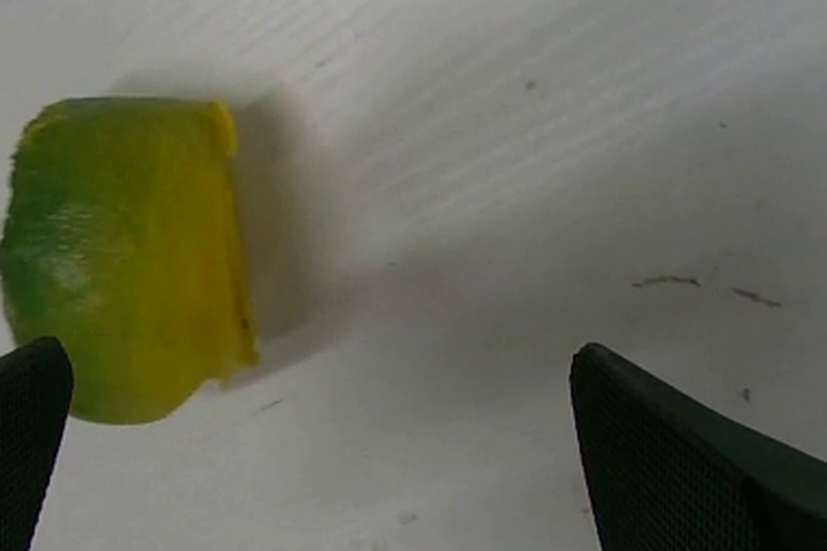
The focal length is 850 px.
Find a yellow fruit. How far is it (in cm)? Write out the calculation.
Position in the image: (120, 254)
Edge pixels: (106, 99), (137, 421)
Apparent size = √((137 − 106)² + (421 − 99)²) = 323 px
Real size ≈ 7.2 cm
Depth = focal length × real size / apparent size = 850 × 7.2 / 323 = 18.9 cm
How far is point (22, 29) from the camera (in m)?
0.225
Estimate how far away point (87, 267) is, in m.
0.172
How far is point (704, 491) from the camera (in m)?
0.093
